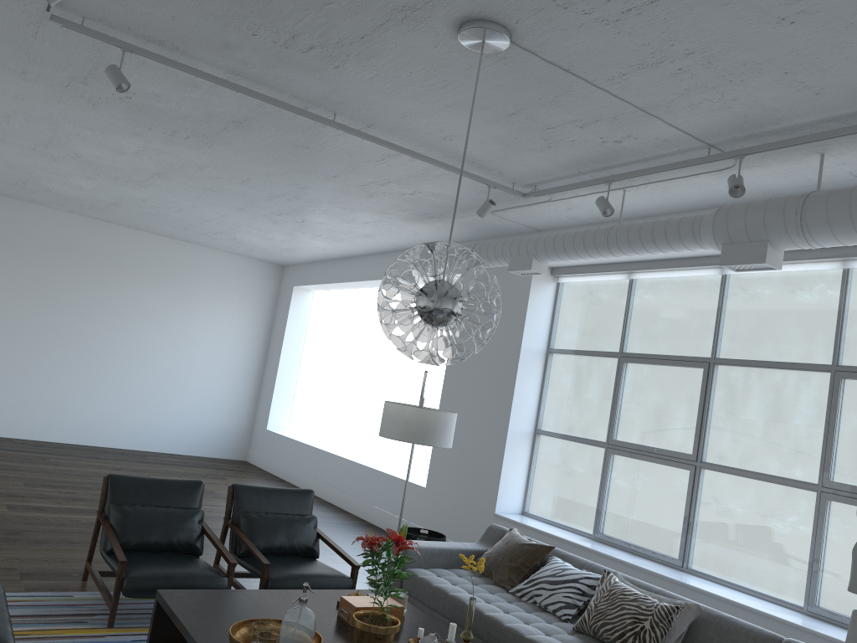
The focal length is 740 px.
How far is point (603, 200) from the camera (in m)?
4.897
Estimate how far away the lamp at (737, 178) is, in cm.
412.3
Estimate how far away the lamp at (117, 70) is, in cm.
410.4
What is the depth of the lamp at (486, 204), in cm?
549.8
